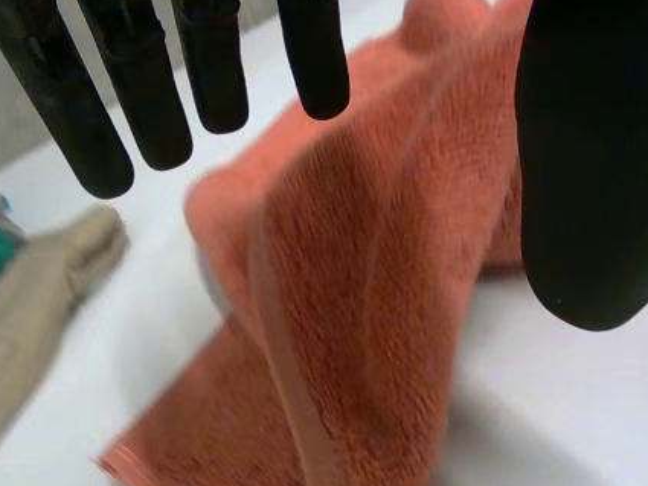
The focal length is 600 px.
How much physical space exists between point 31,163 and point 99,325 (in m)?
0.359

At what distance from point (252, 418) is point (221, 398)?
0.054ft

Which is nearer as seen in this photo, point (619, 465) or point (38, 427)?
point (619, 465)

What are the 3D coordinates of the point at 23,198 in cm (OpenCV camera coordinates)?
(-24.2, -3.6, 47.6)

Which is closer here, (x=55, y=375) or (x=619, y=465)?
(x=619, y=465)

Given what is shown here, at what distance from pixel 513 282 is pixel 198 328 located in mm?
120

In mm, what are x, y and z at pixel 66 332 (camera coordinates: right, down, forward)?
(-118, 41, 268)

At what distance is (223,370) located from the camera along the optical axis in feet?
0.670

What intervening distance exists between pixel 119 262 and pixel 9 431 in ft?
0.338

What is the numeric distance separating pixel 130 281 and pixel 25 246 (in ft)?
0.251

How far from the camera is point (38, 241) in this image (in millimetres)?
310

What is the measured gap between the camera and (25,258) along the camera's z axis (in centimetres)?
30.3

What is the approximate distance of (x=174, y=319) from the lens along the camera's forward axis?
0.246 meters

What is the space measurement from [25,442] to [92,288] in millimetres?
93

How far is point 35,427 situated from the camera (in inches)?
8.69

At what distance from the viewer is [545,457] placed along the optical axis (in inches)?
5.45

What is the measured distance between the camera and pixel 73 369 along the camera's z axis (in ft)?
0.791

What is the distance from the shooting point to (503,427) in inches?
5.83

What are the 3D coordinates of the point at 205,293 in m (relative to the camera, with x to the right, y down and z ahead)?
(-0.051, 0.022, 0.255)

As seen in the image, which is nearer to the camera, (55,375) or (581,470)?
(581,470)

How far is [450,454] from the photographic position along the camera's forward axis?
14.8 centimetres
